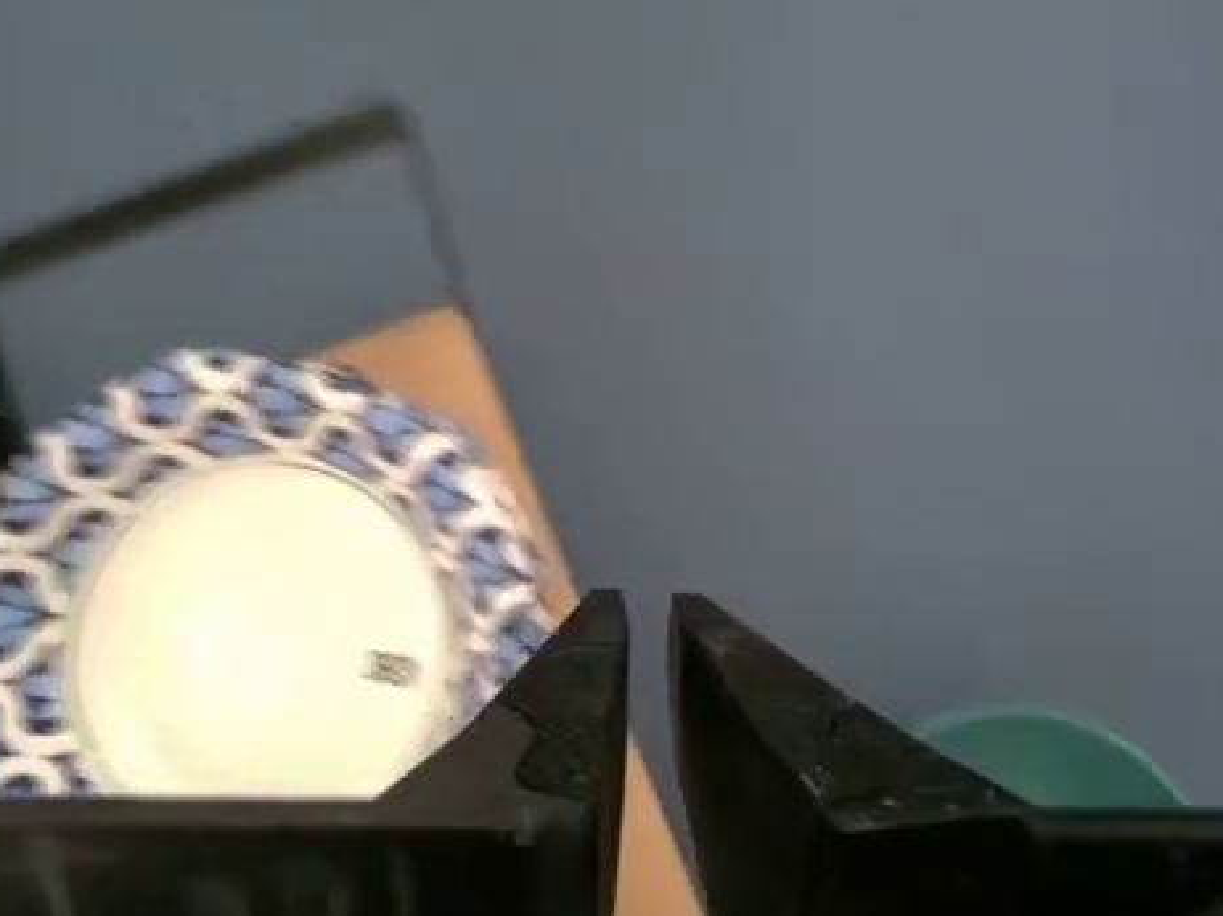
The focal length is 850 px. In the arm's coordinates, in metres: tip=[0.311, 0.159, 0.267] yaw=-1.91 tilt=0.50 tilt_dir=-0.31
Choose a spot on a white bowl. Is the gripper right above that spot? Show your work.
White bowl: pixel (215, 623)
Spot straight below the gripper: (601, 611)
Gap right in the picture ≈ -0.133 m
Gap up in the picture ≈ -0.005 m
Picture right, in the arm's axes = (cos(yaw), sin(yaw)) = (cos(-1.91), sin(-1.91)) = (-0.333, -0.943)
Picture up, in the arm's axes = (-sin(yaw), cos(yaw)) = (0.943, -0.333)
Move = gap right * picture right + gap up * picture up = -0.133 * (-0.333, -0.943) + (-0.005) * (0.943, -0.333) = (0.040, 0.127) m
Goal = tip + move = (0.311, 0.159) + (0.040, 0.127) = (0.351, 0.286) m
Length of the move = sqrt(0.040^2 + 0.127^2) = 0.133 m
Lined up (within 0.02 m)? 0.133 >= 0.02, so no
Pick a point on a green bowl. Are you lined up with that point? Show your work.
Green bowl: pixel (1049, 750)
Spot straight below the gripper: (601, 611)
Gap right in the picture ≈ 0.181 m
Gap up in the picture ≈ -0.056 m
Picture right, in the arm's axes = (cos(yaw), sin(yaw)) = (cos(-1.91), sin(-1.91)) = (-0.333, -0.943)
Picture up, in the arm's axes = (-sin(yaw), cos(yaw)) = (0.943, -0.333)
Move = gap right * picture right + gap up * picture up = 0.181 * (-0.333, -0.943) + (-0.056) * (0.943, -0.333) = (-0.113, -0.152) m
Goal = tip + move = (0.311, 0.159) + (-0.113, -0.152) = (0.198, 0.007) m
Length of the move = sqrt((-0.113)^2 + (-0.152)^2) = 0.189 m
Lined up (within 0.02 m)? 0.189 >= 0.02, so no
